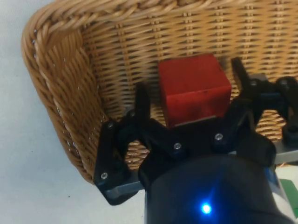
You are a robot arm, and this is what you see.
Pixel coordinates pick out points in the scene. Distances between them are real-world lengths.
Report the point-to-point distance between the point at (166, 55) and the point at (248, 9). A rough figure will do.
=> about 3 inches
I'd like to know the distance between the point at (51, 79) and the smooth red cube block at (193, 89). A rough figure will do.
=> about 4 inches
Work out how far the smooth red cube block at (193, 89) is from the camera's viewpoint. A rough figure will do.
=> about 8 inches
Depth of the point at (98, 77) from the viewer? A rough figure will do.
=> about 10 inches
Order the point at (248, 9) and the point at (51, 79) by distance to the camera: which is closest?
=> the point at (51, 79)
Along the camera's viewing axis, how much farther is the point at (169, 83) than the point at (222, 146)? A rough figure will do.
=> about 3 inches
Compute the norm of the vector from the point at (98, 77) to the point at (169, 83). A rough figure will do.
=> about 3 inches
More than 20 inches between the camera and the point at (166, 55)? Reply YES or NO.
=> NO
